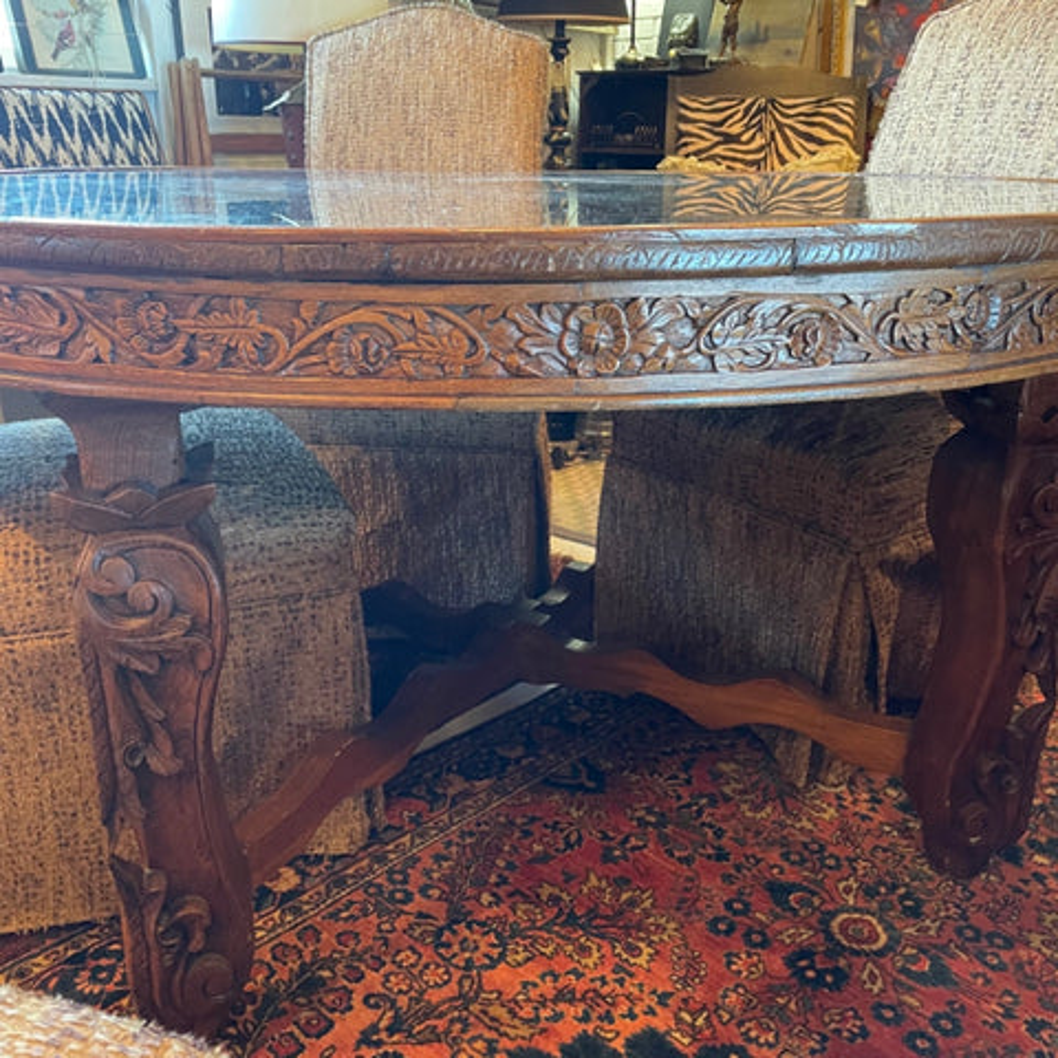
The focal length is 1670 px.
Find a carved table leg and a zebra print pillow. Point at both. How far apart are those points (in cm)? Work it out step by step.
Carved table leg: at (159, 708), depth ≈ 187.8 cm
Zebra print pillow: at (761, 128), depth ≈ 402.4 cm
Difference in the image plane ≈ 151.8 cm
Depth difference = 402.4 − 187.8 = 214.6 cm
Distance = √(difference in the image plane² + depth difference²) = √(151.8² + 214.6²) = 262.9 cm
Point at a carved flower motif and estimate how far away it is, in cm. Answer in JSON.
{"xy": [609, 338], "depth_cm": 165.9}
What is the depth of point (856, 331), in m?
1.699
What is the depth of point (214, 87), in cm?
533.1
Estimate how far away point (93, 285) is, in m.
1.671
